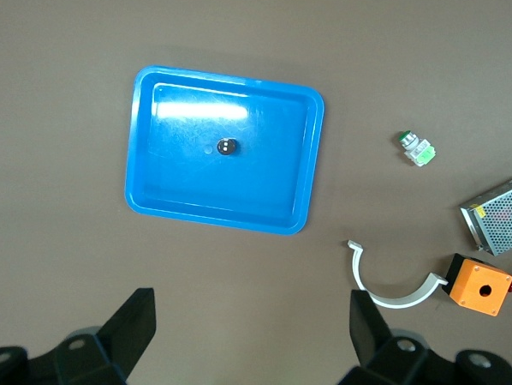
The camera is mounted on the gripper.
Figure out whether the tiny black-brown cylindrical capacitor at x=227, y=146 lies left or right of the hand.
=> left
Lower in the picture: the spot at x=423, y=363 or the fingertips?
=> the spot at x=423, y=363
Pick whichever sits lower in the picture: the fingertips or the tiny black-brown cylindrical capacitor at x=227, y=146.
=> the fingertips
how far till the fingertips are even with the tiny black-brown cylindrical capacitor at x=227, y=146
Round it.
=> 0.41 m
